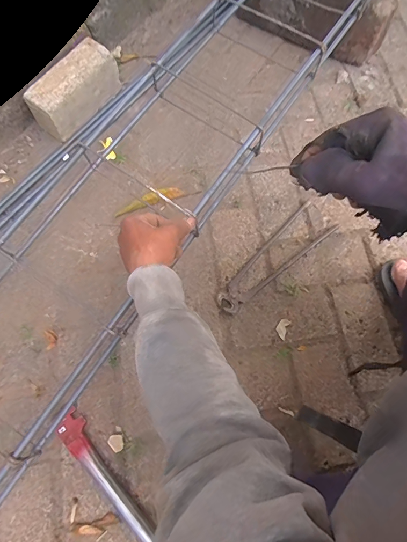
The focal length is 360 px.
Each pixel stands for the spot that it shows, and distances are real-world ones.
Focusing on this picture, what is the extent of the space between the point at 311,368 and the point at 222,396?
0.36 m

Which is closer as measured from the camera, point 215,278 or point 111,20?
point 215,278

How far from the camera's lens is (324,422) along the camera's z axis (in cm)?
46.6

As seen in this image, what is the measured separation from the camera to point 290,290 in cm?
69.3

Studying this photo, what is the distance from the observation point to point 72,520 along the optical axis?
563 mm

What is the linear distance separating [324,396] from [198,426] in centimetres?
38.5

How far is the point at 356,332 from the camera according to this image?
2.177ft

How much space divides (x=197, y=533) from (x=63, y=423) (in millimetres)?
441

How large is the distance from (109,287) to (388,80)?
81.6cm

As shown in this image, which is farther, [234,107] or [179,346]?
[234,107]

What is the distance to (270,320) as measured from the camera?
672 millimetres

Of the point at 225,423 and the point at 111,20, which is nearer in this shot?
the point at 225,423

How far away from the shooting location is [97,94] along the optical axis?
785mm

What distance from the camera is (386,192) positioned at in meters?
0.28

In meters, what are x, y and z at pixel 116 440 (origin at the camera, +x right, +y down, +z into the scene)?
(-0.145, 0.285, 0.598)

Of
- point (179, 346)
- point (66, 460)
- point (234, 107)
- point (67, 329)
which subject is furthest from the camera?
point (234, 107)

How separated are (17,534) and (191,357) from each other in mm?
467

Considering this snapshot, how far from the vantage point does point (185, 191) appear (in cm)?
76.2

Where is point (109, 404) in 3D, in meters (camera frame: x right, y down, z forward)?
(-0.165, 0.234, 0.625)

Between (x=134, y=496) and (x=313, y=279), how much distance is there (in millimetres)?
491

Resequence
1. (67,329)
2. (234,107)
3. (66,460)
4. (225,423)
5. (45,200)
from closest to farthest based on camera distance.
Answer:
(225,423) → (66,460) → (67,329) → (45,200) → (234,107)

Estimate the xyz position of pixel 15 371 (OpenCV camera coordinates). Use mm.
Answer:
(-338, 180, 640)

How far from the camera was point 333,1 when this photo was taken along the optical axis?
75.5 cm
